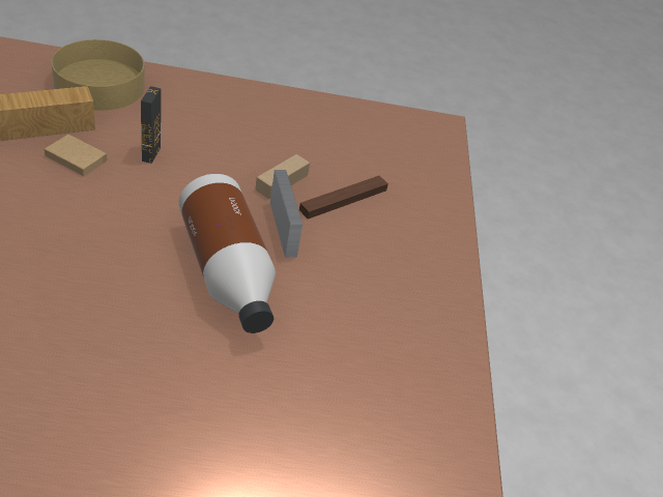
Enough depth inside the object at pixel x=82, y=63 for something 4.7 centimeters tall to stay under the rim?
no

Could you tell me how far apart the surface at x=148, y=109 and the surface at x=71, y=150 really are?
10.7 centimeters

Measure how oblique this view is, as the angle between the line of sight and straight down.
47°

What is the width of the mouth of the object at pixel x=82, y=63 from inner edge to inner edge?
11.0 centimeters

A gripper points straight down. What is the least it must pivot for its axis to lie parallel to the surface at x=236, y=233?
88°

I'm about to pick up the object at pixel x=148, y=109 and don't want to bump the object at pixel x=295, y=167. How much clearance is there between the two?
12.5 centimeters

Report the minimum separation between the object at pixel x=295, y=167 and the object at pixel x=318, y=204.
3.5 centimeters

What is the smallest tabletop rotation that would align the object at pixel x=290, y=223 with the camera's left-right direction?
76°

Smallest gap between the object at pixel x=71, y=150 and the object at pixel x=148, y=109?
3.9 centimeters

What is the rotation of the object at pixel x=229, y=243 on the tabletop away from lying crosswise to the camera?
69°

